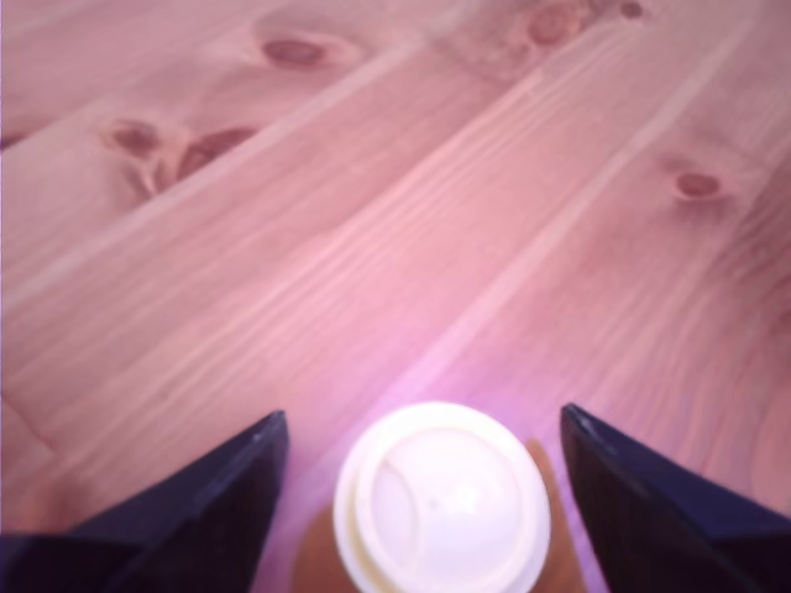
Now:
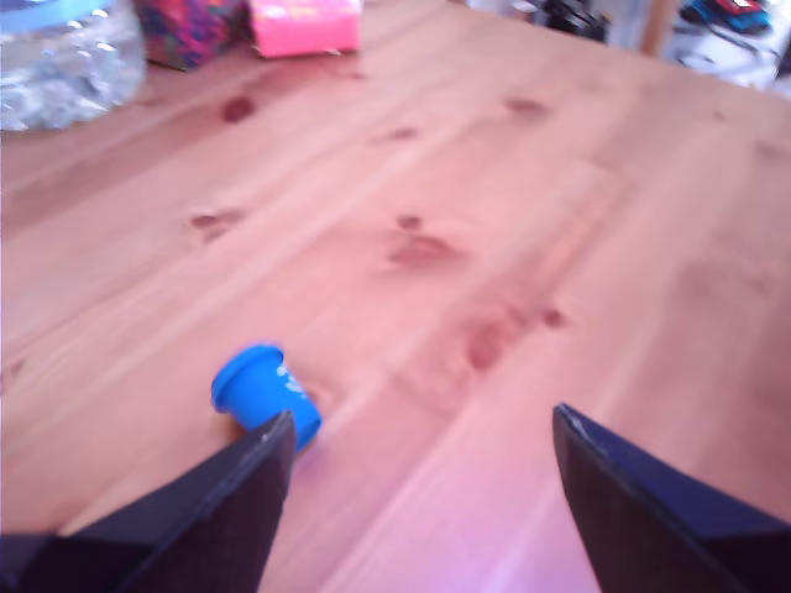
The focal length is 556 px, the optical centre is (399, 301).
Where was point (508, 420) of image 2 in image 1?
[576, 98]
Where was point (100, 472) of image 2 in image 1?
[72, 90]
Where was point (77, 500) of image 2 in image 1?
[43, 114]
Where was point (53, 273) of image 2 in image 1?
out of view
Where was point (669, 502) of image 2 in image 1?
on the gripper
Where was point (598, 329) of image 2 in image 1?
[686, 25]
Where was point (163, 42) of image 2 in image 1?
out of view
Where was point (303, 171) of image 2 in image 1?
out of view
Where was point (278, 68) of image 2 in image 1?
out of view
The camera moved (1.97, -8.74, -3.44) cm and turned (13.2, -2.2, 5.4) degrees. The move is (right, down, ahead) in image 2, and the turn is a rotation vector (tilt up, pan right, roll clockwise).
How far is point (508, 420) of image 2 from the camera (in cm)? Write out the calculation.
Match in image 1: (576, 98)
Lens distortion: small
Corrected for the turn = (576, 98) rotated by (-13.2, 2.2, -5.4) degrees = (576, 217)
Parallax in y = 217 - 420 = -203 px
Pixels from centre = 217 - 301 = -84 px
Depth = (focal length × move down - pixels from centre × move ahead) / parallax = (556 × (-8.74) - (-84) × (-3.44)) / (-203) = (-4859.44 - 288.96) / (-203) = -5148.4 / (-203) = 25.4 cm
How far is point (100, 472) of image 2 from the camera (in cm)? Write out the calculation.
Match in image 1: (72, 90)
Lens distortion: small
Corrected for the turn = (72, 90) rotated by (-13.2, 2.2, -5.4) degrees = (104, 257)
Parallax in y = 257 - 472 = -215 px
Pixels from centre = 257 - 301 = -44 px
Depth = (focal length × move down - pixels from centre × move ahead) / parallax = (556 × (-8.74) - (-44) × (-3.44)) / (-215) = (-4859.44 - 151.36) / (-215) = -5010.8 / (-215) = 23.3 cm
